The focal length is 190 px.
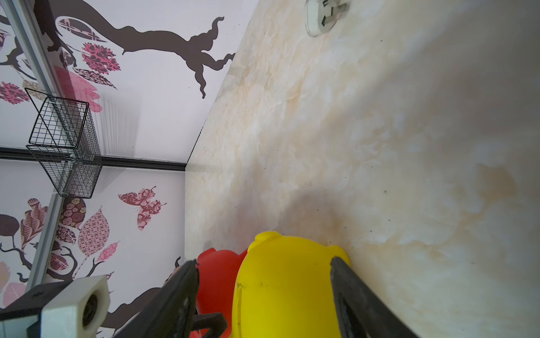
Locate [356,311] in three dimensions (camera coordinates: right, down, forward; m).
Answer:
(0.036, 0.053, 0.072)

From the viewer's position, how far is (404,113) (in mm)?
152

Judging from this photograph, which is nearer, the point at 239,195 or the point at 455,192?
the point at 455,192

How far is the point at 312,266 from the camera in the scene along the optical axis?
0.14m

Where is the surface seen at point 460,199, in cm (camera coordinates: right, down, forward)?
(12.6, 2.2, 12.0)

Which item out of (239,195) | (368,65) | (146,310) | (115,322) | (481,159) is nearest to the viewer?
(146,310)

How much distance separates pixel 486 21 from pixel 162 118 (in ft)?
2.57

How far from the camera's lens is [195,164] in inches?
30.86

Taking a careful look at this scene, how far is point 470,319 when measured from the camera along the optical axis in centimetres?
11.2

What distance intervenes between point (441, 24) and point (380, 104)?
6.0 cm

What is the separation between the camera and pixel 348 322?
8.1cm

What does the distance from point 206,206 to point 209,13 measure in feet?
1.57

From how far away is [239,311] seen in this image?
0.474 ft

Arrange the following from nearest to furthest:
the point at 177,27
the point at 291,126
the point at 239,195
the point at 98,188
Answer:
1. the point at 291,126
2. the point at 239,195
3. the point at 177,27
4. the point at 98,188

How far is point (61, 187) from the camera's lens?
69.4 cm

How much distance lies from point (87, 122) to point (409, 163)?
856mm

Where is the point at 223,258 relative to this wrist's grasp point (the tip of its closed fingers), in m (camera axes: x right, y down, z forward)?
(-0.062, 0.088, 0.199)

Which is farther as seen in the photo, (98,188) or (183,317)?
(98,188)

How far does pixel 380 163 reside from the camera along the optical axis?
6.46 inches

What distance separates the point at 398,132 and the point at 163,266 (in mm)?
933

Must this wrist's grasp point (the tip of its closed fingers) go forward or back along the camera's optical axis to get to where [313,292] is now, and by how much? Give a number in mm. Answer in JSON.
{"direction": "forward", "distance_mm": 37}

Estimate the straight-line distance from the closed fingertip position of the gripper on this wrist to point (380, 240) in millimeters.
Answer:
117

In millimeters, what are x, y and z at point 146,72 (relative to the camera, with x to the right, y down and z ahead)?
(-339, -245, 552)

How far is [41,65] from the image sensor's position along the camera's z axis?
17.90 inches

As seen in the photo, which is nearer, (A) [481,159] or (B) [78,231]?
(A) [481,159]

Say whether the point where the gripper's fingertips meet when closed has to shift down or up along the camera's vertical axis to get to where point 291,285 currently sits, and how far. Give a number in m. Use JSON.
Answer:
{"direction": "down", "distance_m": 0.031}

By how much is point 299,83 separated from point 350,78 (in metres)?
0.08
